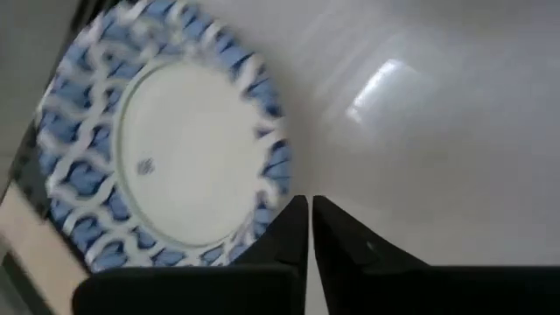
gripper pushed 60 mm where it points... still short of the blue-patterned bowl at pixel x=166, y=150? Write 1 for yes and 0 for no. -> 1
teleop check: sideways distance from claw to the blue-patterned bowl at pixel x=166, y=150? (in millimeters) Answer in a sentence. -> The left/right gap between the gripper fingers and the blue-patterned bowl at pixel x=166, y=150 measures 95 mm to the left.
